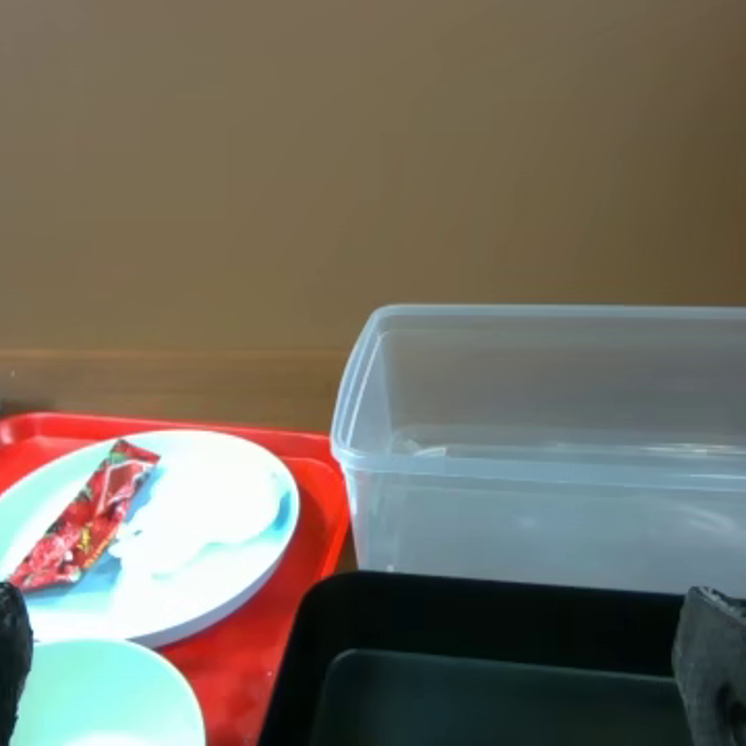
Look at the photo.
**Say whether the arm needs to shift left or right to align with the black tray near [429, 660]. Tell me briefly.**
right

**Sideways adjustment for the plate near [135, 604], in m? Tell me briefly.**
For the plate near [135, 604]: 0.112 m left.

**Along the line the hand is pointing, how far ahead of the fingertips does the black tray near [429, 660] lie, in m? Tell me briefly.**
Around 0.153 m forward.

**Please tell me the depth of the plate near [135, 604] as seen from the camera. Use m. Tell me briefly.**
0.344 m from the camera.

**Going by the picture from the wrist, should the gripper shift up or shift down to point at the black tray near [429, 660]? Tell me briefly.**
Direction: down.

